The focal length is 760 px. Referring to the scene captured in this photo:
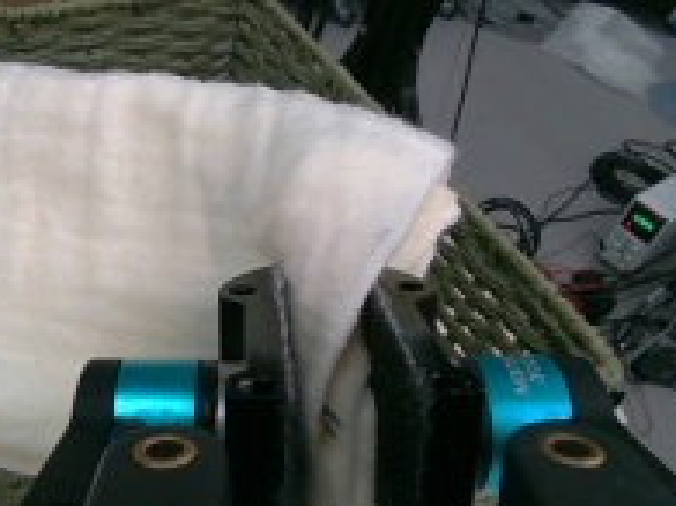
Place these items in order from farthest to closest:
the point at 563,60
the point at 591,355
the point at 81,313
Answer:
the point at 563,60, the point at 591,355, the point at 81,313

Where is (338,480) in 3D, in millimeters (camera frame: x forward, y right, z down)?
(94, 0, 28)

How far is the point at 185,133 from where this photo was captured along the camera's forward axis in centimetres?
13.1

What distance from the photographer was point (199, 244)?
0.131m

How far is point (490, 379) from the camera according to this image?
8.0 cm

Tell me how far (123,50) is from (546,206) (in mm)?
1469

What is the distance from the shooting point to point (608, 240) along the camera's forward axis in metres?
1.560

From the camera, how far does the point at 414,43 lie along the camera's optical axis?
1.314 metres

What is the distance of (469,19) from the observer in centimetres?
230.2

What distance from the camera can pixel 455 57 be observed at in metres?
2.117

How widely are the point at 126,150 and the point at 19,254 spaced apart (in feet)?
0.088

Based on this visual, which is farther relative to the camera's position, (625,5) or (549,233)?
(625,5)

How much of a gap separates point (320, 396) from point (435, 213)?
0.124 ft

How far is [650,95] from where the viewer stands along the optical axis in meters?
2.206

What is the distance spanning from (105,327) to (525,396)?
80mm

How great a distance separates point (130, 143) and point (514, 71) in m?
2.121

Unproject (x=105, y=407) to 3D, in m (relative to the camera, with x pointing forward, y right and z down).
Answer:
(0.076, -0.024, 0.016)

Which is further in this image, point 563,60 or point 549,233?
point 563,60

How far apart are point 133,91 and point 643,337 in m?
1.410

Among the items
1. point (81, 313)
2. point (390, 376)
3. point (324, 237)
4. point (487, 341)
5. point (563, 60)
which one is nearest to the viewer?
point (390, 376)

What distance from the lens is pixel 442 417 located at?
0.075 meters

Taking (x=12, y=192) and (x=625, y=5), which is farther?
(x=625, y=5)

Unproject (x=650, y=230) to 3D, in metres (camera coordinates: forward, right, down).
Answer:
(1.489, 0.572, -0.038)
